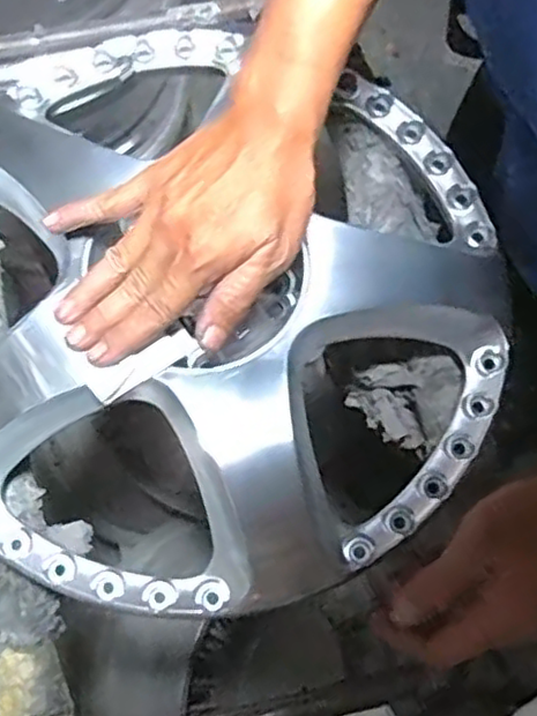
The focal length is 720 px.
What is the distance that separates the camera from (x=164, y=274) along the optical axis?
1.357 feet

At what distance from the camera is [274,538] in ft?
1.606

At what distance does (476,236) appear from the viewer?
1.710 feet

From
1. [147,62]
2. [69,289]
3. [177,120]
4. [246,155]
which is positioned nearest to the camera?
[246,155]

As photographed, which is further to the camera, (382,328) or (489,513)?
(382,328)

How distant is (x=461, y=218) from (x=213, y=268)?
21.4 centimetres

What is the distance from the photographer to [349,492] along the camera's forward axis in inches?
31.02

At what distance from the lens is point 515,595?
0.390m

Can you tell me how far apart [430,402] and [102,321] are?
9.06 inches

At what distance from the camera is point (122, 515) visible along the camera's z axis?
86.9 centimetres

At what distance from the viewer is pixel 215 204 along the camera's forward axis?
39.9 cm

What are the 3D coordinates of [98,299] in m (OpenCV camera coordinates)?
(-0.102, -0.035, 0.431)

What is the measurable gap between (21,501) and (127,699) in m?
0.374

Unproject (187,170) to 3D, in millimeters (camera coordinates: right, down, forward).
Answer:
(-46, -105, 411)

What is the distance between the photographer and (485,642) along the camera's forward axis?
38.8 centimetres

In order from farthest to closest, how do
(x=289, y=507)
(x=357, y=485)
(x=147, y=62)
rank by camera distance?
(x=357, y=485)
(x=147, y=62)
(x=289, y=507)

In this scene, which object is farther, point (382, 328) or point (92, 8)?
point (92, 8)

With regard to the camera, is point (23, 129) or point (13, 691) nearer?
point (13, 691)

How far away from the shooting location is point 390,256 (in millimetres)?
479

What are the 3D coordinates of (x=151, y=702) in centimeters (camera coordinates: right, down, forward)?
(-11.7, 34.7, 70.8)

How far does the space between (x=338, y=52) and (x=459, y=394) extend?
0.228 metres

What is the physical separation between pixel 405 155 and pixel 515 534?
0.974 ft

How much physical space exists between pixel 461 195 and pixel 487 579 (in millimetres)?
274
